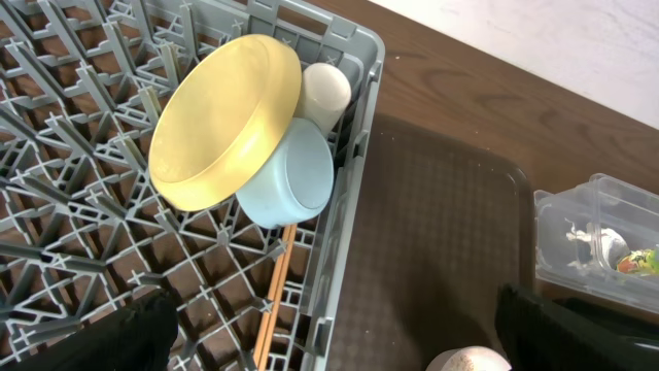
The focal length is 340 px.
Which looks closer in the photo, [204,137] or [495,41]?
[204,137]

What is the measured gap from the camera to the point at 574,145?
0.593m

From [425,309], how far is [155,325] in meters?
0.391

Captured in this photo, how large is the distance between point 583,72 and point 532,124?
139mm

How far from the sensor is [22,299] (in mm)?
305

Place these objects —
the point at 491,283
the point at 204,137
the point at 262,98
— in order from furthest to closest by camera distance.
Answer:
1. the point at 491,283
2. the point at 204,137
3. the point at 262,98

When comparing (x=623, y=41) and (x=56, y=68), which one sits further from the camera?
(x=623, y=41)

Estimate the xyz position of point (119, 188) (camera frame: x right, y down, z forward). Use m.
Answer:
(-0.225, 0.002, 0.353)

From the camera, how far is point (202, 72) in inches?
13.08

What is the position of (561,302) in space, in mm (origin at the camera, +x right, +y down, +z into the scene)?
(332, 168, 478)

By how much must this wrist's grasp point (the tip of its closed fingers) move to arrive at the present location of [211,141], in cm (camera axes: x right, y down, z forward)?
(-9.6, -6.9, 17.3)

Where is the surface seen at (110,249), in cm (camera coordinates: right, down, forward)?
(-22.2, 6.4, 33.2)

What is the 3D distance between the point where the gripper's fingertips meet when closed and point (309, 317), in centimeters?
29.1

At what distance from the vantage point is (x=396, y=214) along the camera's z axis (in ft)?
1.461

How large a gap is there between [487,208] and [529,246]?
0.082 meters

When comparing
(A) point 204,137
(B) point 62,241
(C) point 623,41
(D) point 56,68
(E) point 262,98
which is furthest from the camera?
(C) point 623,41

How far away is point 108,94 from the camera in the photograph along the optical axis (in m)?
0.343

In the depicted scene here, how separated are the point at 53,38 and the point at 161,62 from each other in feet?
0.382

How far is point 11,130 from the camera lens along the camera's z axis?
12.12 inches

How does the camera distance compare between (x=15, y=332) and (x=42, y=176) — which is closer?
(x=15, y=332)

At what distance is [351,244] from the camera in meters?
0.413

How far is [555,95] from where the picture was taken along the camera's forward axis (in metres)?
0.619

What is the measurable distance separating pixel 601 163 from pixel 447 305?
43.1cm

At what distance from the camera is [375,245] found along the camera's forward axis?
1.389 ft

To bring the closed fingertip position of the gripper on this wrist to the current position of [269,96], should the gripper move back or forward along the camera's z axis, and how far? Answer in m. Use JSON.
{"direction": "forward", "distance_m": 0.158}

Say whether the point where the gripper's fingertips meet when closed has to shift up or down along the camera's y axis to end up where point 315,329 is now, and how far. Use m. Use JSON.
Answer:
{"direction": "down", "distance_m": 0.096}

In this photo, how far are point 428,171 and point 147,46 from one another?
1.308 ft
